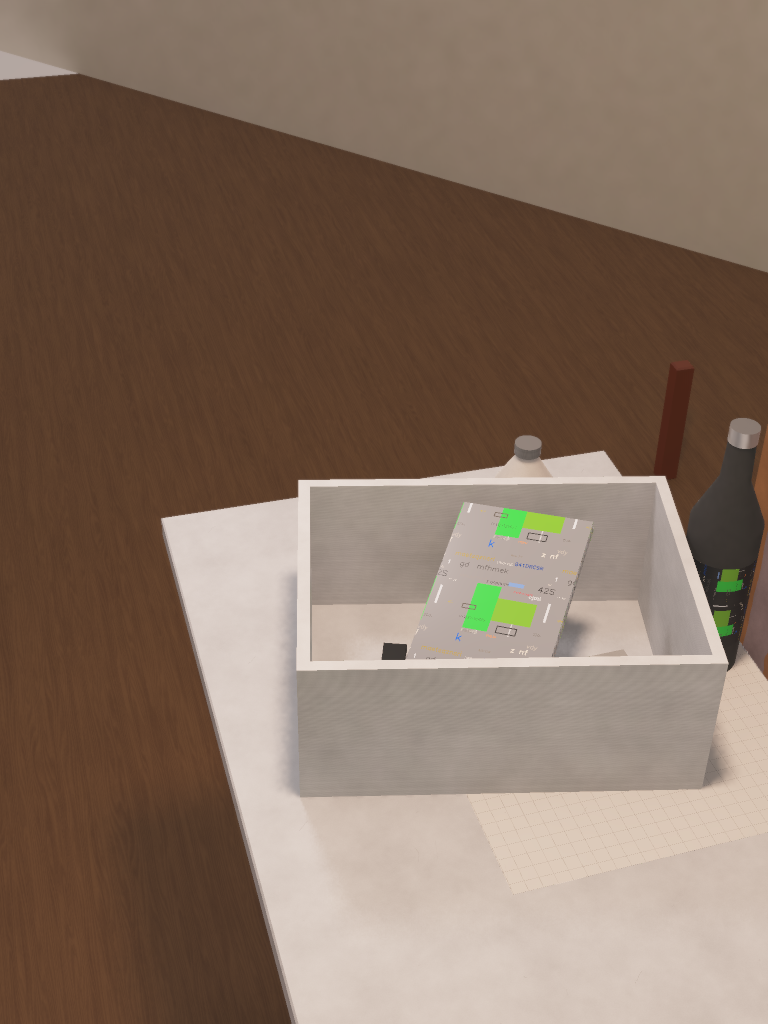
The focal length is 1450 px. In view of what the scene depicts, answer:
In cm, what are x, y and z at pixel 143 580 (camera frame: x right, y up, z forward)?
(-52.2, -14.9, 314.9)

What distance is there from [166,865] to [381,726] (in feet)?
4.198

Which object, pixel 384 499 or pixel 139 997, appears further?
pixel 139 997

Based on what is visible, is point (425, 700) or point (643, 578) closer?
point (425, 700)

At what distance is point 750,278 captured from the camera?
14.170ft

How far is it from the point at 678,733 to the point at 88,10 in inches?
185.37

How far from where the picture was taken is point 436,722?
137.7cm

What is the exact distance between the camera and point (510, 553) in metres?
1.503

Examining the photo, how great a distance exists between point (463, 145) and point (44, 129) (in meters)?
1.522

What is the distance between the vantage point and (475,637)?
145.2 centimetres

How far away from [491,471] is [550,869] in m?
0.649

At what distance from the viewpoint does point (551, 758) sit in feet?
4.636

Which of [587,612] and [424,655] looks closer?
[424,655]

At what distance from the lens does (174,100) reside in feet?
17.627

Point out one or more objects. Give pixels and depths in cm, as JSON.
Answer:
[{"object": "book", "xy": [502, 585], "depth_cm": 148.2}]

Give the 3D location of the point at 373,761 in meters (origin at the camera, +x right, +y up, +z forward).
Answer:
(-0.010, -0.241, 1.405)

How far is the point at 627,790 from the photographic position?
1.445 meters

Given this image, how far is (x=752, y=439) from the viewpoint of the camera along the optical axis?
1422mm
